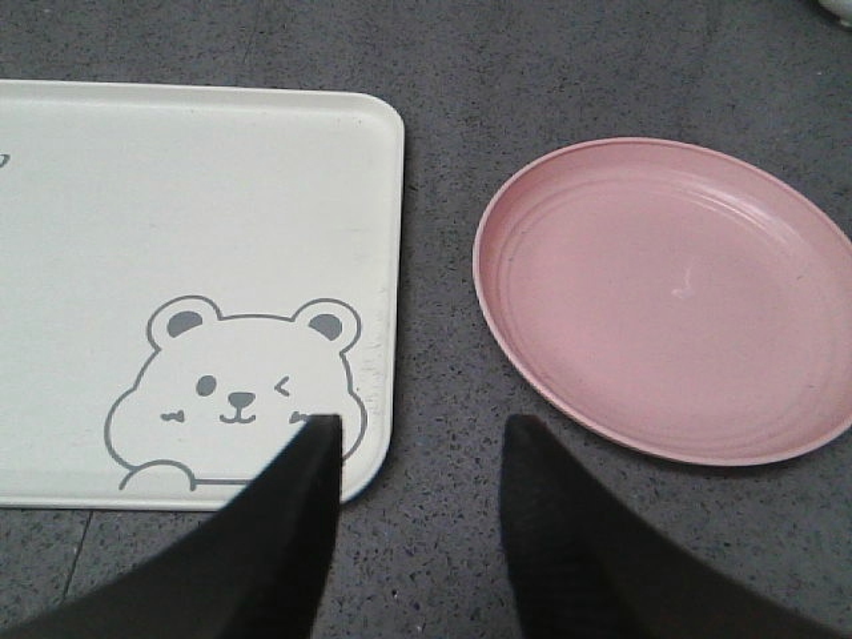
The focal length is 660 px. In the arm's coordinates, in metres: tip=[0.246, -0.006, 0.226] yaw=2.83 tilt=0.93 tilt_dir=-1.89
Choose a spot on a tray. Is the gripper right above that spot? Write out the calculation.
Tray: at (200, 236)
Going straight down, the gripper lands at: (410, 601)
Error right in the image ≈ -0.119 m
Error up in the image ≈ 0.183 m
Image right, in the arm's axes = (cos(yaw), sin(yaw)) = (cos(2.83), sin(2.83)) = (-0.952, 0.307)
Image up, in the arm's axes = (-sin(yaw), cos(yaw)) = (-0.307, -0.952)
Move = error right × image right + error up × image up = -0.119 × (-0.952, 0.307) + 0.183 × (-0.307, -0.952) = (0.057, -0.211) m
Target = tip + move = (0.246, -0.006) + (0.057, -0.211) = (0.303, -0.217) m
Length of the move = √(0.057² + (-0.211)²) = 0.219 m
Lined up (within 0.02 m)? 0.219 ≥ 0.02, so no
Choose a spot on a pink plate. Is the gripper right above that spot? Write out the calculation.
Pink plate: at (663, 286)
Going straight down, the gripper lands at: (410, 601)
Error right in the image ≈ 0.131 m
Error up in the image ≈ 0.155 m
Image right, in the arm's axes = (cos(yaw), sin(yaw)) = (cos(2.83), sin(2.83)) = (-0.952, 0.307)
Image up, in the arm's axes = (-sin(yaw), cos(yaw)) = (-0.307, -0.952)
Move = error right × image right + error up × image up = 0.131 × (-0.952, 0.307) + 0.155 × (-0.307, -0.952) = (-0.172, -0.107) m
Target = tip + move = (0.246, -0.006) + (-0.172, -0.107) = (0.074, -0.113) m
Length of the move = √((-0.172)² + (-0.107)²) = 0.203 m
Lined up (within 0.02 m)? 0.203 ≥ 0.02, so no
